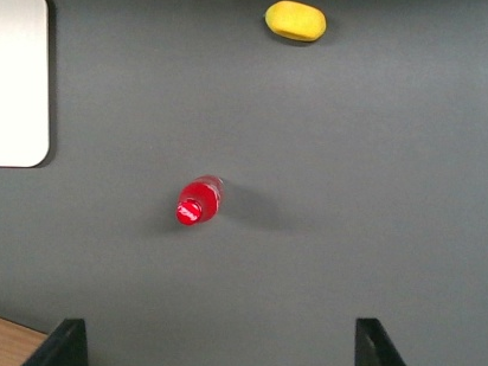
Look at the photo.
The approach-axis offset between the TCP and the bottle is 0.36 m.
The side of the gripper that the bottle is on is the left.
